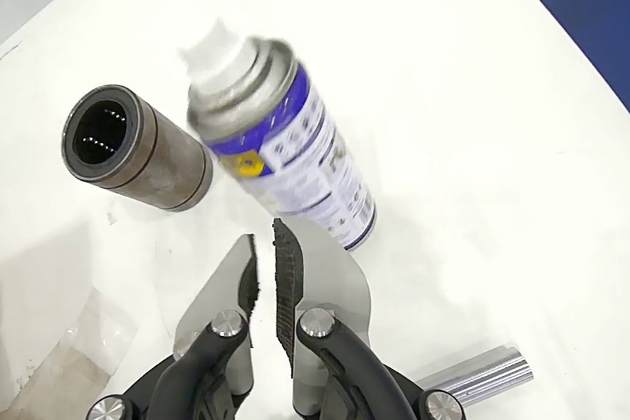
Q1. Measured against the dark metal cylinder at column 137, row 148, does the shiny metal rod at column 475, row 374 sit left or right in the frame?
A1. Right.

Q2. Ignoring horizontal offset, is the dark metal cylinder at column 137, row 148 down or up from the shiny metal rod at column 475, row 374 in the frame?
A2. Up.

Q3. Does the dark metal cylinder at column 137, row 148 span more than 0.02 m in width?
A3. Yes.

